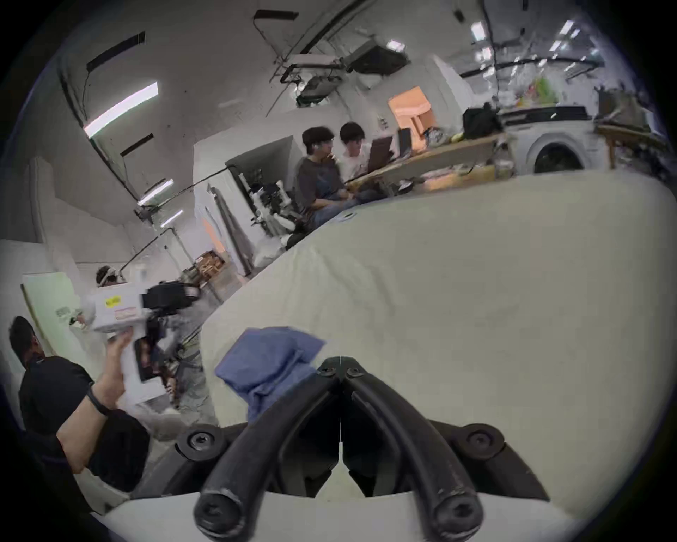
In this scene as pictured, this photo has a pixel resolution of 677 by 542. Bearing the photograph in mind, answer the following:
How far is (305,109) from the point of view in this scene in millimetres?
4287

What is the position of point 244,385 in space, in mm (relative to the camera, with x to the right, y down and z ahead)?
(-161, 196, 285)

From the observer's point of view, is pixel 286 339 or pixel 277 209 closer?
pixel 286 339

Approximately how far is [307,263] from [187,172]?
6.118m

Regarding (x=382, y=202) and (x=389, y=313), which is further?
(x=382, y=202)

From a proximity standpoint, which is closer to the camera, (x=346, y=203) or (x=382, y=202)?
(x=382, y=202)

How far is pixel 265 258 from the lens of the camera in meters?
3.401

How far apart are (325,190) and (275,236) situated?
237.5 centimetres

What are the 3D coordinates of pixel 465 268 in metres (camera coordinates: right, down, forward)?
(0.231, -0.005, 0.318)

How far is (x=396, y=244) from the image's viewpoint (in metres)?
0.534

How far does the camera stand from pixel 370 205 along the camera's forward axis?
3.668 feet

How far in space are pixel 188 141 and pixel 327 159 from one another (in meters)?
5.644

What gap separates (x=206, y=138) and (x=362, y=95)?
439.6 cm

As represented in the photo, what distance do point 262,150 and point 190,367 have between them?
4.642m

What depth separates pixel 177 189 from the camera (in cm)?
417.6

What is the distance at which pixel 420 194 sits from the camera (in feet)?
2.930

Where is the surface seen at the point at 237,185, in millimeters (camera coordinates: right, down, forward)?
(-2096, -1789, 3584)

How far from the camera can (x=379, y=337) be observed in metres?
0.293

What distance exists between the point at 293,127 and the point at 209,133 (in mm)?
2742

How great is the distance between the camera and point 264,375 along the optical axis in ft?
0.971

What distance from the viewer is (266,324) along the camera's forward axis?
0.494 m

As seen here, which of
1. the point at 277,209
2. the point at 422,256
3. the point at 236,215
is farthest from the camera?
the point at 236,215

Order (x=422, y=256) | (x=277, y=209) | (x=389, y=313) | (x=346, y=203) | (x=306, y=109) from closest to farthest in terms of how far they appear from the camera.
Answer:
(x=389, y=313), (x=422, y=256), (x=346, y=203), (x=277, y=209), (x=306, y=109)
